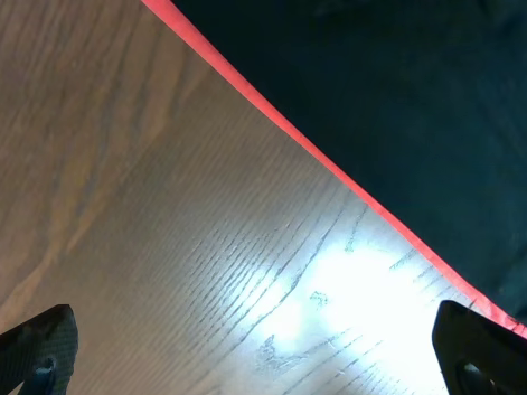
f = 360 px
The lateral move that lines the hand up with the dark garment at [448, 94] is 0.141 meters to the right.
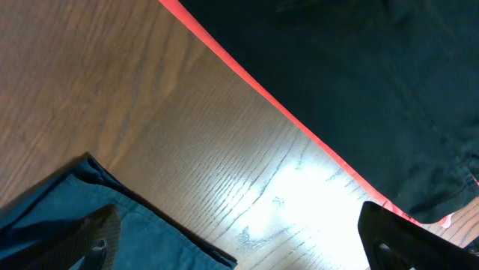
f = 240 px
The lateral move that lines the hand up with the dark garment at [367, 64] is 0.141 meters to the right.
